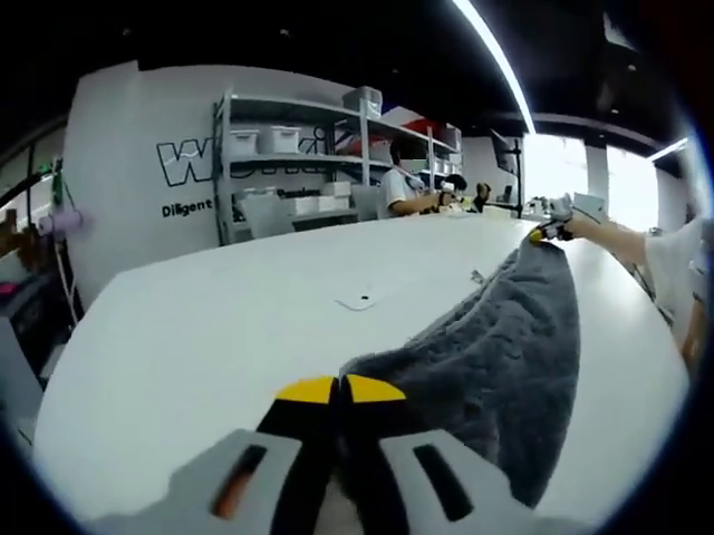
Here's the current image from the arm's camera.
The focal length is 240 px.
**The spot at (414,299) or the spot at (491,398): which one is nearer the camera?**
The spot at (491,398).

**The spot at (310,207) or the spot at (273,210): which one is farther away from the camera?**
The spot at (310,207).

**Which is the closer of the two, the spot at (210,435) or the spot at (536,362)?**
The spot at (210,435).

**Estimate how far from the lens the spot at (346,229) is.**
901 mm.

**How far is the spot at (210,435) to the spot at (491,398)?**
200 mm.

